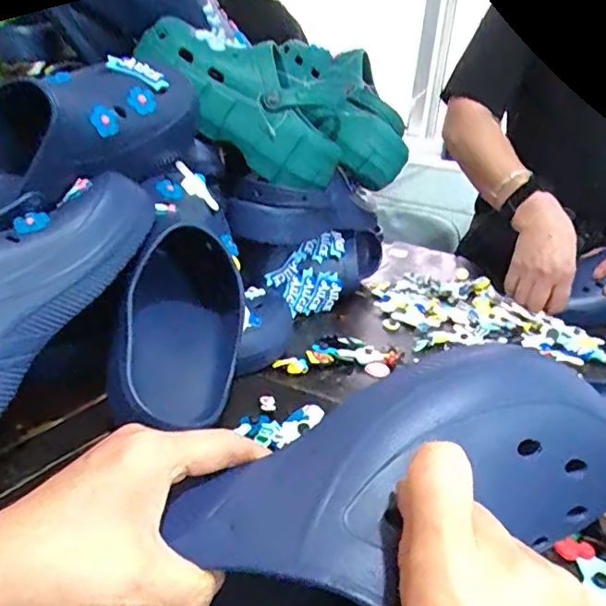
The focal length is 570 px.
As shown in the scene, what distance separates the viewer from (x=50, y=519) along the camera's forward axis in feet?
0.764

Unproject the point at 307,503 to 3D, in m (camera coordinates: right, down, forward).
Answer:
(0.002, 0.087, 0.245)

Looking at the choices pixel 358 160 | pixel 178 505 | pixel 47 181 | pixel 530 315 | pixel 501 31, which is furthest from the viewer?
pixel 501 31

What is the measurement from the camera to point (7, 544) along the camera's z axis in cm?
22.7

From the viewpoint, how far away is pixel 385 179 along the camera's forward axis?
27.83 inches

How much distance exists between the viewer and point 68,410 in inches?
19.88

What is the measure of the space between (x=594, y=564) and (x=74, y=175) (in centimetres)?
48.3

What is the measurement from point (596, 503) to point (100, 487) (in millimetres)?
248

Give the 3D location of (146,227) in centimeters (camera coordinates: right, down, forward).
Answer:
(-13.0, -6.3, 47.1)

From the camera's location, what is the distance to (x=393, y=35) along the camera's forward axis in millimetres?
1759

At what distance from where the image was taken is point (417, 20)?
1.770 metres

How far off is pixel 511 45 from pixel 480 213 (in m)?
0.283

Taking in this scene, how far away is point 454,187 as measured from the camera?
5.573ft

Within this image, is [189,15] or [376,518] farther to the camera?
[189,15]

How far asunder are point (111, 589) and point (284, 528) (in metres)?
0.072

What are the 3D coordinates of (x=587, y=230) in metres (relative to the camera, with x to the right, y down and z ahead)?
(0.430, -0.110, 0.858)

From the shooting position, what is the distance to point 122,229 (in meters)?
0.455

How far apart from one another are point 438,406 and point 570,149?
73.3 centimetres

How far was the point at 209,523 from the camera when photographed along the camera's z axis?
254mm

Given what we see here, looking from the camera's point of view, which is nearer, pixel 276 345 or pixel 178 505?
pixel 178 505

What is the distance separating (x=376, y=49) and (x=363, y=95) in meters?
1.184

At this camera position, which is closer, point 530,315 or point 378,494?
point 378,494

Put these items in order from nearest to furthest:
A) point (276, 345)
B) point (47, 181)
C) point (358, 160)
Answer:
point (47, 181)
point (276, 345)
point (358, 160)
